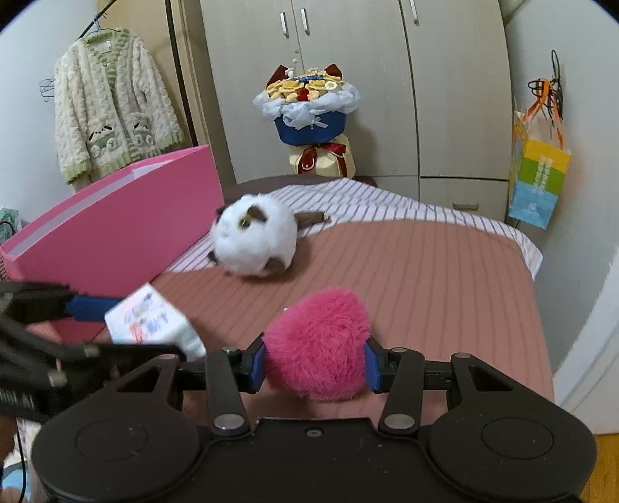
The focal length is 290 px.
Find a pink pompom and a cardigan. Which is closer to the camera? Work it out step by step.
Pink pompom: pixel (314, 343), depth ≈ 12.1 cm
Cardigan: pixel (115, 112), depth ≈ 78.3 cm
Depths: 12.1 < 78.3
Answer: pink pompom
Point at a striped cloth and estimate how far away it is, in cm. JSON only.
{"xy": [347, 194], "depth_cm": 43.1}
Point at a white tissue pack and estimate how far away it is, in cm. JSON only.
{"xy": [145, 318], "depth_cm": 14.0}
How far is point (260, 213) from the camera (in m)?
0.215
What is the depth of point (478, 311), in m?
0.190
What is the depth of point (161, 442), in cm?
4.5
